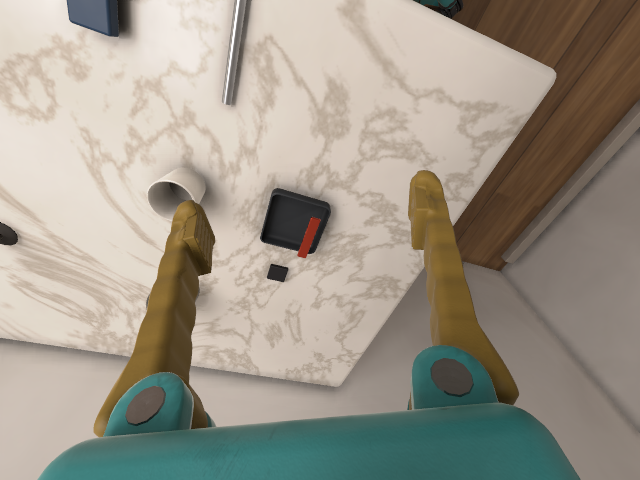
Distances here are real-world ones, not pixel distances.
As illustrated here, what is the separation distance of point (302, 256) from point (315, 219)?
0.070 m

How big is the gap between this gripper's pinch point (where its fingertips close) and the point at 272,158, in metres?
0.252

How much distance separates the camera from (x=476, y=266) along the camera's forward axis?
170.4 cm

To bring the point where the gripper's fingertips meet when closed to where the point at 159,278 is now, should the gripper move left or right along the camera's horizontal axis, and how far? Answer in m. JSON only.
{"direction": "left", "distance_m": 0.061}

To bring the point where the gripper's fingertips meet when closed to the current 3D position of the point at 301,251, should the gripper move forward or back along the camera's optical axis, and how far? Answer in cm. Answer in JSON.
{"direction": "forward", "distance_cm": 25.8}

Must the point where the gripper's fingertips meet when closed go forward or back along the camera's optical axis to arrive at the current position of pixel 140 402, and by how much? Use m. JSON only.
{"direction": "back", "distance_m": 0.105}

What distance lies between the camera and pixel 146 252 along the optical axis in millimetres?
485

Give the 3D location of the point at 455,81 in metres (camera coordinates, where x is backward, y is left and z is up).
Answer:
(-0.351, -0.172, 0.202)

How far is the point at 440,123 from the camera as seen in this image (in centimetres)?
38.0

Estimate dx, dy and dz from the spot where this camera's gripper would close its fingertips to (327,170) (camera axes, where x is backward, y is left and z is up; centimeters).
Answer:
(-23.7, -1.9, 8.3)

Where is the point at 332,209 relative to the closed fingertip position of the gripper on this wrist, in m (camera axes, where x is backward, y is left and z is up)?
(-0.274, -0.028, 0.029)

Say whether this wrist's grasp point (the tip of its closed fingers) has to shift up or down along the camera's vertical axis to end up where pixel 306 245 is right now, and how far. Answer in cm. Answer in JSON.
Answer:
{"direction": "down", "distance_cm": 2.9}

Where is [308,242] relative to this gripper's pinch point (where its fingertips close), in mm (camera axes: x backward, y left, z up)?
(-248, 10, -24)

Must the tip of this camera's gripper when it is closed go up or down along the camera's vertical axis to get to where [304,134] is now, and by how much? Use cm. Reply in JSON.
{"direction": "up", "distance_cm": 12.6}

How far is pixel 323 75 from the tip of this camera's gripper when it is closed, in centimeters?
24.9

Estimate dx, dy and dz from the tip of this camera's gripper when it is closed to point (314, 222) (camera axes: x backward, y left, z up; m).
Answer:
(-0.229, 0.000, 0.005)

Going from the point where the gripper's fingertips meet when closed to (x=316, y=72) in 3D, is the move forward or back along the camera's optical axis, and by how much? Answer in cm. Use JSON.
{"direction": "forward", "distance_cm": 16.5}

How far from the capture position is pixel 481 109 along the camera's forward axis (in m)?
0.371
